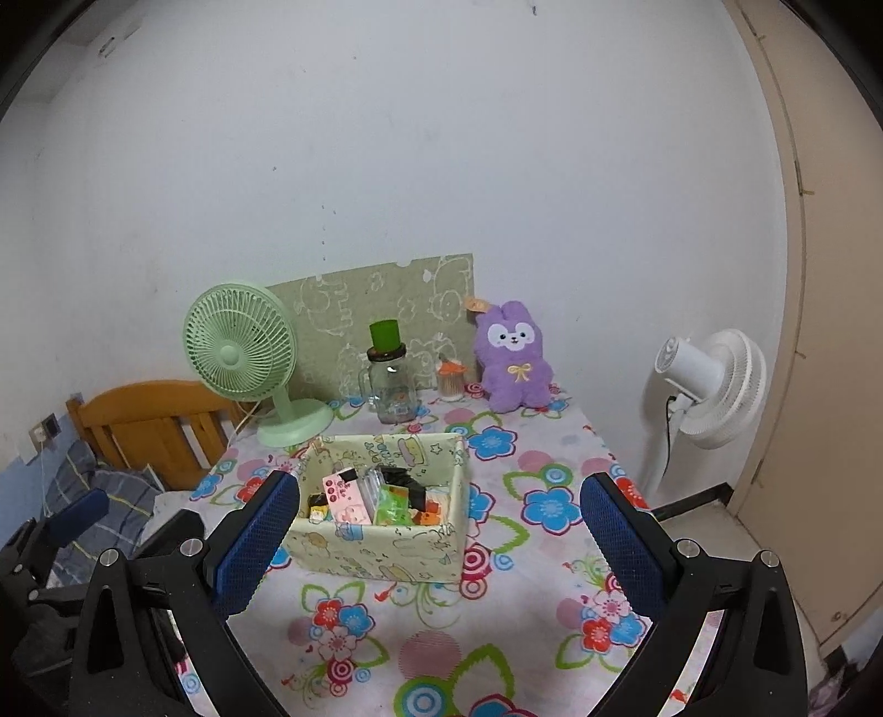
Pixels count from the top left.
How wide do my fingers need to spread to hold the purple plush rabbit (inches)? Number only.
4.7

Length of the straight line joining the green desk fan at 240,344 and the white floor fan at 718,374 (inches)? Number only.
36.9

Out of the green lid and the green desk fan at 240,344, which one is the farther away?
green lid

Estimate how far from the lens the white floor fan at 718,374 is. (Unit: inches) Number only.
22.2

